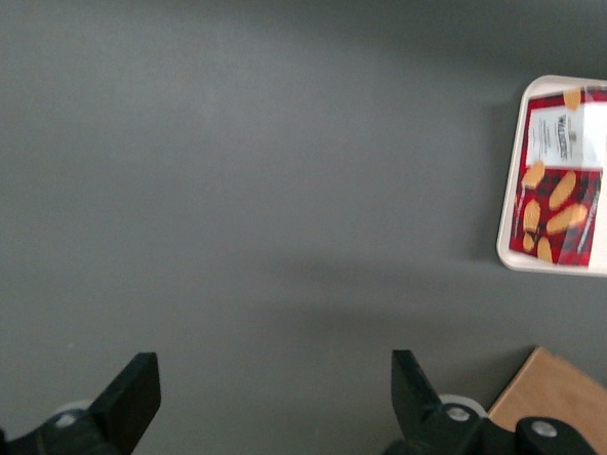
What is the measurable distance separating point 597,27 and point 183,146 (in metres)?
0.566

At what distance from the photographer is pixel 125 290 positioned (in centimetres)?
56.0

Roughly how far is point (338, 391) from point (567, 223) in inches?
15.20

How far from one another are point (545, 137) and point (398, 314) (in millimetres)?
306

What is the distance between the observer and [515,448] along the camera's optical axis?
0.314 feet

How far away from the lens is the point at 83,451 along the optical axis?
0.086 m

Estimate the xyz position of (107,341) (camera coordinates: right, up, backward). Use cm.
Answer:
(-28.6, -16.6, -57.4)

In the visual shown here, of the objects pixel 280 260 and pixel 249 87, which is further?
pixel 280 260

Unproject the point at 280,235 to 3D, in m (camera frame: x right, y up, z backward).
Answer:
(-0.032, -0.011, -0.554)

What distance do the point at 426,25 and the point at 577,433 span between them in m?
0.527

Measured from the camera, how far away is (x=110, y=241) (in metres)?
0.546

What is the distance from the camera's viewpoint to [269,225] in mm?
551

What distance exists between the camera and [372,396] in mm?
605

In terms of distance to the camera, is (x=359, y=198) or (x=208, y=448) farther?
(x=208, y=448)

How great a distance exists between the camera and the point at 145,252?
21.68 inches

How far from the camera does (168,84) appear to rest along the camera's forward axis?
51.1cm

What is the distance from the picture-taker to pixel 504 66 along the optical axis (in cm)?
52.5

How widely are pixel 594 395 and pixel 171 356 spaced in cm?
55.5

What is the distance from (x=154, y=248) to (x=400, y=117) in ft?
1.248

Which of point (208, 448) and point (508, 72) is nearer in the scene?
point (508, 72)

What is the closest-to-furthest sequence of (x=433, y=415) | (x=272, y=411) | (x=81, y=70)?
(x=433, y=415) → (x=81, y=70) → (x=272, y=411)

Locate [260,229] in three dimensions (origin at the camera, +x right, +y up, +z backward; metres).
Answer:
(-0.059, -0.002, -0.551)

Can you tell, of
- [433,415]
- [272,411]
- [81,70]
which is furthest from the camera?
[272,411]
